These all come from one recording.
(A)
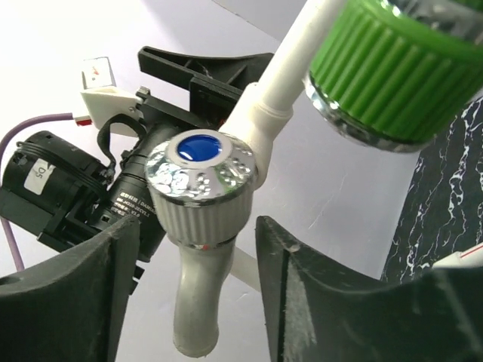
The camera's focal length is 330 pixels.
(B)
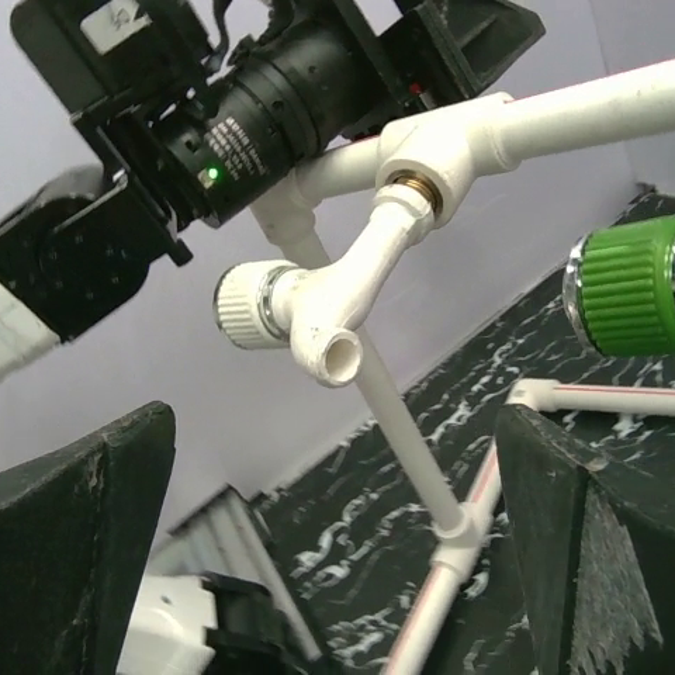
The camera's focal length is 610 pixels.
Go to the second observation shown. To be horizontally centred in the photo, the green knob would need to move left.
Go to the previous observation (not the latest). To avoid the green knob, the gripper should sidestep left.
